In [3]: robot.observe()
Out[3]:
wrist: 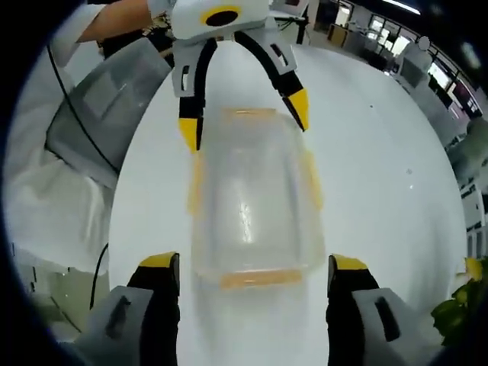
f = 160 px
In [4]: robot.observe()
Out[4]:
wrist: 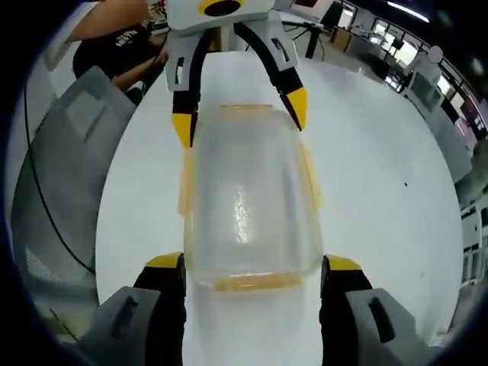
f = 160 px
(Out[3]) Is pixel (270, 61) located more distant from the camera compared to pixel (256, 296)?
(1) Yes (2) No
(2) No
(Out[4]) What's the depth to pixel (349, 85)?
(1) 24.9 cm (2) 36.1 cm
(2) 36.1 cm
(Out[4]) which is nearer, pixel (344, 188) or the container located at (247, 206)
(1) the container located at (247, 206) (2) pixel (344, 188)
(1) the container located at (247, 206)
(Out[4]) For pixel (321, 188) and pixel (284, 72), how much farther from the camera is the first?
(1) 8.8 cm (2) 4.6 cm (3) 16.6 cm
(1) 8.8 cm
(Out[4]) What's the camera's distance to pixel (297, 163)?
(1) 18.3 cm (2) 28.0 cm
(1) 18.3 cm
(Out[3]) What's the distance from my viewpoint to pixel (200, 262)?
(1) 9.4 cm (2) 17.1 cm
(2) 17.1 cm
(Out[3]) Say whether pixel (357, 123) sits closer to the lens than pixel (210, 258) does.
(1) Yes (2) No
(2) No
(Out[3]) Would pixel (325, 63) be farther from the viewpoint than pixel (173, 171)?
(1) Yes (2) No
(1) Yes
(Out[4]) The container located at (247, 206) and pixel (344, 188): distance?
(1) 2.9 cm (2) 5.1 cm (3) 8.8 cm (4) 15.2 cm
(4) 15.2 cm
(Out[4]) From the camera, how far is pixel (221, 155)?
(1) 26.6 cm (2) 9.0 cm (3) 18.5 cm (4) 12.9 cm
(3) 18.5 cm
